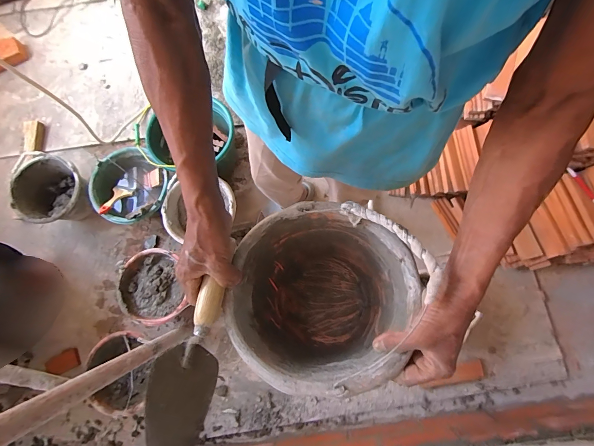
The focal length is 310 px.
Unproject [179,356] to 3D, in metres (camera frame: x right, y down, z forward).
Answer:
(-0.153, 0.174, 0.400)

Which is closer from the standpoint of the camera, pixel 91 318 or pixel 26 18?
pixel 91 318

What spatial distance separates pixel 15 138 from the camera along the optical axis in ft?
4.245

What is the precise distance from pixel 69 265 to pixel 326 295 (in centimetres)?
109.3

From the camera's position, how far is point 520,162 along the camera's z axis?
0.991 ft

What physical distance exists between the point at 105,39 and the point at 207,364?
1685 mm

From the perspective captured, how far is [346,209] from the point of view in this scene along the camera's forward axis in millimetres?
400

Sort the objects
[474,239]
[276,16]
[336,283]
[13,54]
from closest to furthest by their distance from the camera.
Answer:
[276,16]
[474,239]
[336,283]
[13,54]

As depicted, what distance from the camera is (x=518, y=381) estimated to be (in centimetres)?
101.9

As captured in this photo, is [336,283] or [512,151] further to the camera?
[336,283]

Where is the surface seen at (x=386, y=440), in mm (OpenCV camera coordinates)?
(272, 662, 935)

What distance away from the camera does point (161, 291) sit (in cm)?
100.8

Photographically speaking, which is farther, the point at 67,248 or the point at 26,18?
the point at 26,18

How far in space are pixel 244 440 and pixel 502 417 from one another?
0.830 metres

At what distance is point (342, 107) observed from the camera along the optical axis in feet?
1.149

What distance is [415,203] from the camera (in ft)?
3.917

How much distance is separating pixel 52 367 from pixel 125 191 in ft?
2.099

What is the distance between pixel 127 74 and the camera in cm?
137.7

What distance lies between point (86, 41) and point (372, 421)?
197.2 cm

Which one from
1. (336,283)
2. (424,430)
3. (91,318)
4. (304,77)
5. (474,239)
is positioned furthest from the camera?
(91,318)

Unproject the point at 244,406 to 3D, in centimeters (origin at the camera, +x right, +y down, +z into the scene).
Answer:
(-17.9, 62.9, 104.9)

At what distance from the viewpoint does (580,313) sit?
110.4cm

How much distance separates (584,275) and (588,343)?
0.239 m
